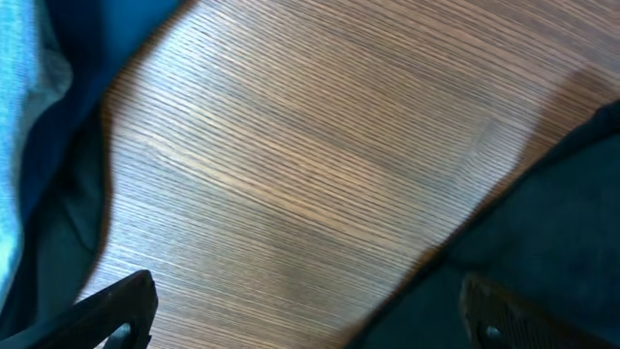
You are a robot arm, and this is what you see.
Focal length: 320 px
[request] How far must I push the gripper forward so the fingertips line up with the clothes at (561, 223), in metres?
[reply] Looks like 0.089m.
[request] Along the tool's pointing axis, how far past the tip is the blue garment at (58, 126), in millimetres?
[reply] Still 71mm.
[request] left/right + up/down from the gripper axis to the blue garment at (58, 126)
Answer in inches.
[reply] It's 4.7in left and 1.1in up in the gripper's frame.
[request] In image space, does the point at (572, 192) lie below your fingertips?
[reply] No.
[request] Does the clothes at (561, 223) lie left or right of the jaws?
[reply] Right for the clothes at (561, 223).
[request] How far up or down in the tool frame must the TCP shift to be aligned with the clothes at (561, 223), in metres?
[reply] For the arm to point straight at the clothes at (561, 223), its up/down shift in the tool frame is 0.039m down.
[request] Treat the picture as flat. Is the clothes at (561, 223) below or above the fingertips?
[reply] In the picture, the clothes at (561, 223) is above the fingertips.
